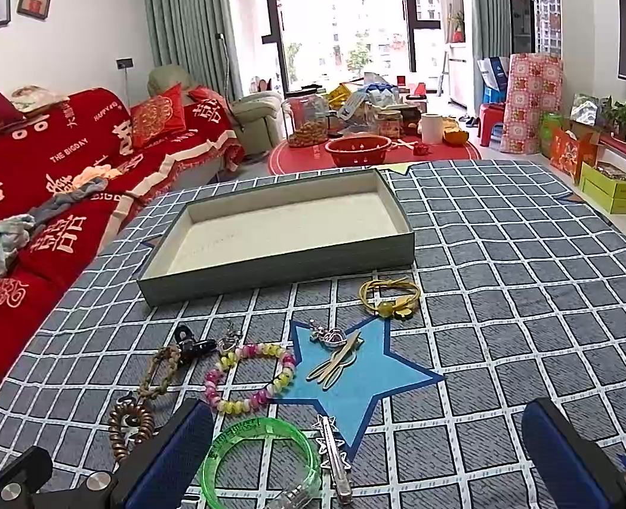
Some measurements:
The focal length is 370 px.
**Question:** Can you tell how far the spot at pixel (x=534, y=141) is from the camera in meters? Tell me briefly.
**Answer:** It's 2.27 m away.

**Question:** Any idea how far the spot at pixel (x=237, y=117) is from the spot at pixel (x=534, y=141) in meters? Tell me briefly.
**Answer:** Approximately 2.17 m.

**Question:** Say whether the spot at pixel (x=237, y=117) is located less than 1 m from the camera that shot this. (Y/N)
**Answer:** N

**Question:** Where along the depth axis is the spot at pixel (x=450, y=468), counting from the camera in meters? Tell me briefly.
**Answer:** Its depth is about 0.17 m.

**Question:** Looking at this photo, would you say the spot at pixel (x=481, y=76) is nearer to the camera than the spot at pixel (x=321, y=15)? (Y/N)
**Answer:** Y

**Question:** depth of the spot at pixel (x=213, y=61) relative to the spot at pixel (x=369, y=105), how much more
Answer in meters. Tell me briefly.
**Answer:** Around 1.76 m, I think.

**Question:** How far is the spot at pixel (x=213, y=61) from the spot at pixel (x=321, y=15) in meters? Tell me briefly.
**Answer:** My estimate is 1.86 m.

